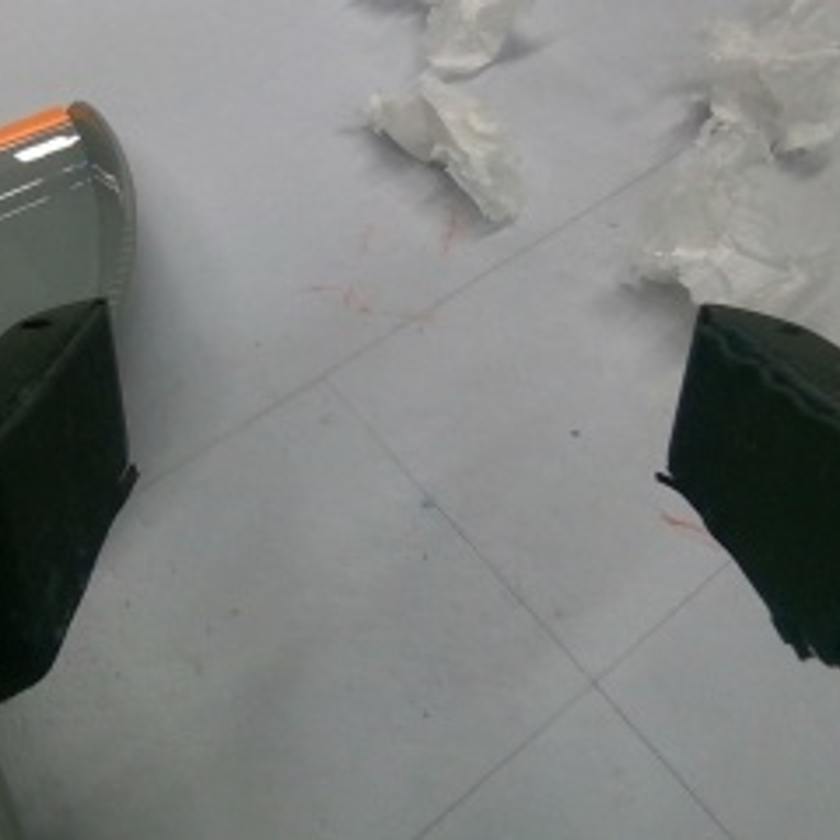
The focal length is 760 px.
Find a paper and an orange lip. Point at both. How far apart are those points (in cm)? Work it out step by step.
Paper: at (439, 124), depth ≈ 21.5 cm
Orange lip: at (47, 120), depth ≈ 23.7 cm
Difference across the image ≈ 12.1 cm
Depth difference = 23.7 - 21.5 = 2.2 cm
Total distance = sqrt(difference across the image^2 + depth difference^2) = sqrt(12.1^2 + 2.2^2) = 12.3 cm
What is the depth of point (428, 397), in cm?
18.5
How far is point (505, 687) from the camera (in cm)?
15.0
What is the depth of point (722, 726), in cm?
14.4
